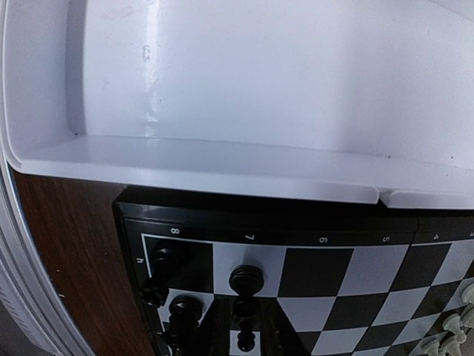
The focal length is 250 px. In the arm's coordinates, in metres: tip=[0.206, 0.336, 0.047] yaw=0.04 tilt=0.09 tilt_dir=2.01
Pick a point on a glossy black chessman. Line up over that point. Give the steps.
Glossy black chessman: at (167, 257)
Spot straight below the gripper: (245, 291)
Offset right in the image ≈ -0.033 m
Offset up in the image ≈ 0.017 m
Image right, in the arm's axes = (cos(yaw), sin(yaw)) = (cos(0.04), sin(0.04)) = (0.999, 0.040)
Image up, in the arm's axes = (-sin(yaw), cos(yaw)) = (-0.040, 0.999)
Move = offset right × image right + offset up × image up = -0.033 × (0.999, 0.040) + 0.017 × (-0.040, 0.999) = (-0.034, 0.016) m
New position = tip + move = (0.206, 0.336) + (-0.034, 0.016) = (0.172, 0.352) m
Distance to move = √((-0.034)² + 0.016²) = 0.038 m
Lined up to begin with (within 0.02 m)? 0.038 ≥ 0.02, so no
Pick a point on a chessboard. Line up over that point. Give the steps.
Chessboard: at (367, 293)
Spot straight below the gripper: (245, 291)
Offset right in the image ≈ 0.065 m
Offset up in the image ≈ -0.016 m
Image right, in the arm's axes = (cos(yaw), sin(yaw)) = (cos(0.04), sin(0.04)) = (0.999, 0.040)
Image up, in the arm's axes = (-sin(yaw), cos(yaw)) = (-0.040, 0.999)
Move = offset right × image right + offset up × image up = 0.065 × (0.999, 0.040) + (-0.016) × (-0.040, 0.999) = (0.066, -0.013) m
New position = tip + move = (0.206, 0.336) + (0.066, -0.013) = (0.272, 0.323) m
Distance to move = √(0.066² + (-0.013)²) = 0.067 m
Lined up to begin with (within 0.02 m)? 0.067 ≥ 0.02, so no
